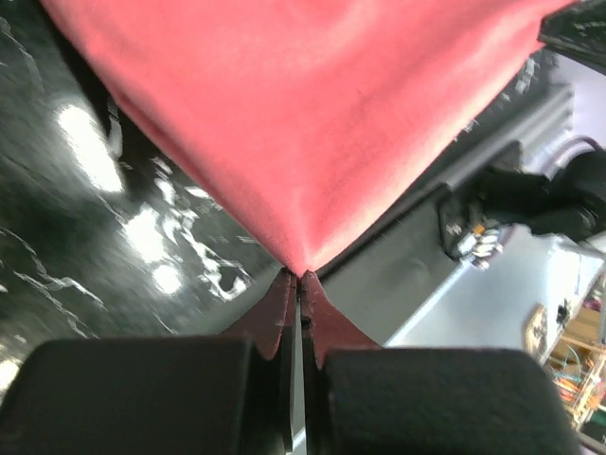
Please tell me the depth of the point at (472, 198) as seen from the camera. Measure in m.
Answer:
Roughly 0.441 m.
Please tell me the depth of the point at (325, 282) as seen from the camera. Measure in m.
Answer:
Roughly 0.318 m.
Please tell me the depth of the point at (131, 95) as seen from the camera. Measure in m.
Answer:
Roughly 0.161 m.
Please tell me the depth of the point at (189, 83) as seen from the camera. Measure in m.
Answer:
Roughly 0.172 m.
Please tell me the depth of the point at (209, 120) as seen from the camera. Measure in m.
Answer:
Roughly 0.171 m.
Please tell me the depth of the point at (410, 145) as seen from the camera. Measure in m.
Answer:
Roughly 0.185 m.
